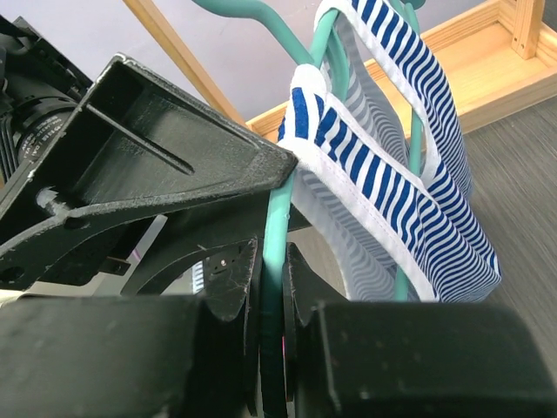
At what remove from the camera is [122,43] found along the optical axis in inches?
27.17

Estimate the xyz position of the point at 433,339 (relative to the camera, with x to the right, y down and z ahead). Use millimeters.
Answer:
(14, 12, 32)

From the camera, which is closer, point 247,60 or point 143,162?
point 143,162

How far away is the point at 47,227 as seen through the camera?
0.401ft

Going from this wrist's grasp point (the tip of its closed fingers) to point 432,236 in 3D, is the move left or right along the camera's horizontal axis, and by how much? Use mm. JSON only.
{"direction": "right", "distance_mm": 89}

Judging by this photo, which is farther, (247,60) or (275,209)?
(247,60)

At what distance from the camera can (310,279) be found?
98mm

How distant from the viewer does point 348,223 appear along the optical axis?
0.16 m

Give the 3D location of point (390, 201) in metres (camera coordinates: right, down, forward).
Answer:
(0.051, -0.003, 0.159)

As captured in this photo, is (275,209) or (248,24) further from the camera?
(248,24)

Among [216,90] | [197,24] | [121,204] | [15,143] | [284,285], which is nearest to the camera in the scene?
[284,285]

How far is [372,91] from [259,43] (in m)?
0.62

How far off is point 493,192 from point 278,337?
53.1cm

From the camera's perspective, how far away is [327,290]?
0.09 meters

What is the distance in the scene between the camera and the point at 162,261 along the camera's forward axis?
19.3 centimetres

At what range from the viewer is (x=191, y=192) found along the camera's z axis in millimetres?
122

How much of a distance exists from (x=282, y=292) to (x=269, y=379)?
2.6 cm

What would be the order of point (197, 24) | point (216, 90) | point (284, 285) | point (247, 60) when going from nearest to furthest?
point (284, 285)
point (216, 90)
point (197, 24)
point (247, 60)

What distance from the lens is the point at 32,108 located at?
180mm

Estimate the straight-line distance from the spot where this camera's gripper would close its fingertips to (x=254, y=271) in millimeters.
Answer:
44

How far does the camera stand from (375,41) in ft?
0.59

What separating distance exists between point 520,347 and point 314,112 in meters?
0.12

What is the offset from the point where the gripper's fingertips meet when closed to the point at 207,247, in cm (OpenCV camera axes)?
(-3.7, 0.3, 3.7)

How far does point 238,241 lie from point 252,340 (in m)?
0.10

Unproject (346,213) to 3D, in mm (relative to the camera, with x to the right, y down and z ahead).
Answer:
(30, 2, 154)

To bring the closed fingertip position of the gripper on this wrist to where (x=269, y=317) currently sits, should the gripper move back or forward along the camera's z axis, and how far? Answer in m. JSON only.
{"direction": "back", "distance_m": 0.043}

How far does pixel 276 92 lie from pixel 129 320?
2.827 ft
